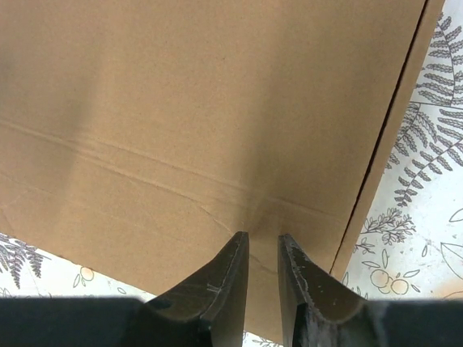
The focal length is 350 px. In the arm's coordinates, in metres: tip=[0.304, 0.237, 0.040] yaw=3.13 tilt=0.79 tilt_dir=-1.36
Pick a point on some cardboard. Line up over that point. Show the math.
Cardboard: pixel (181, 117)
Going straight down, the gripper lands at: (266, 237)
Offset right in the picture ≈ -0.038 m
Offset up in the picture ≈ 0.054 m
Picture right, in the arm's axes = (cos(yaw), sin(yaw)) = (cos(3.13), sin(3.13)) = (-1.000, 0.012)
Picture up, in the arm's axes = (-sin(yaw), cos(yaw)) = (-0.012, -1.000)
Move = offset right × picture right + offset up × picture up = -0.038 × (-1.000, 0.012) + 0.054 × (-0.012, -1.000) = (0.037, -0.054) m
New position = tip + move = (0.304, 0.237) + (0.037, -0.054) = (0.341, 0.183) m
Distance to move = √(0.037² + (-0.054)²) = 0.065 m
Already lined up (within 0.02 m)? 0.065 ≥ 0.02, so no
